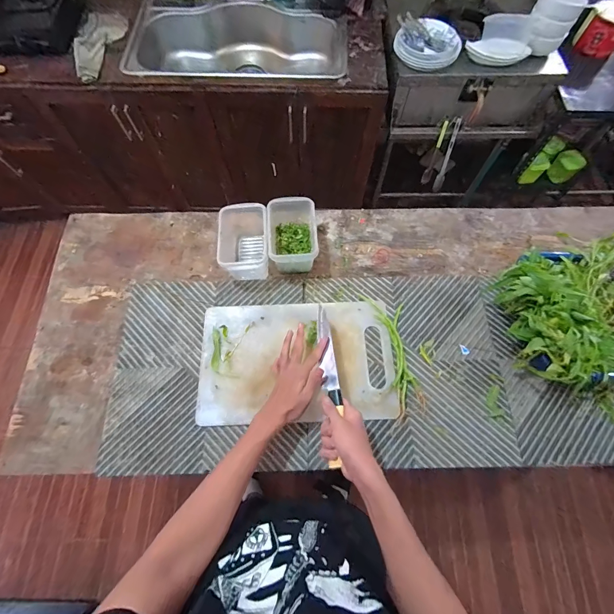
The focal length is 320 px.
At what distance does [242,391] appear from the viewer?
25.86 inches

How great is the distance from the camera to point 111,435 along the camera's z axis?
62.9 cm

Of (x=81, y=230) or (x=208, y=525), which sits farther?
(x=81, y=230)

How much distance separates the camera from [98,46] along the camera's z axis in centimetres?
123.3

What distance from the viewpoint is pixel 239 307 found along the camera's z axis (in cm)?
72.1

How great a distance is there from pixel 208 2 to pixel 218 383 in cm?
164.9

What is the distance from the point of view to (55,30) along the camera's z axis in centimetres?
121.3

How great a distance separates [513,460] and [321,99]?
1246mm

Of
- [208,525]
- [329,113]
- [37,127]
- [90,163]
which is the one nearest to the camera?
[208,525]

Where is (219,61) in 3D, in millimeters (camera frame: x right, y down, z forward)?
(-412, -1154, 1516)

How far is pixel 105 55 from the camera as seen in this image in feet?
4.00

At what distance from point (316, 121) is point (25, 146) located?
4.282 feet

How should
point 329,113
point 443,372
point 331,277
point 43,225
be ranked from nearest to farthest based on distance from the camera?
point 443,372 → point 331,277 → point 329,113 → point 43,225

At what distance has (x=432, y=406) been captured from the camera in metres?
0.64

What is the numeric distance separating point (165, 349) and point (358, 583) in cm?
53.3

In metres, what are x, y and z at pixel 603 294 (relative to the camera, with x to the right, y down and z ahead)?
(0.601, -0.026, 0.653)

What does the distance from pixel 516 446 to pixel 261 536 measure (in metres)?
0.49

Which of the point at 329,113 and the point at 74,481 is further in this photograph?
the point at 74,481

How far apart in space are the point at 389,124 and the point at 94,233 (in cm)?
114.4

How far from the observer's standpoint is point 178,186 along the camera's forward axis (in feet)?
5.29

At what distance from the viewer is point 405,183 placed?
1709 millimetres

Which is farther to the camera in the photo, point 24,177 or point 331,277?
point 24,177

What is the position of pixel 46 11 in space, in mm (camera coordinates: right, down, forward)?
(-993, -1129, 1230)
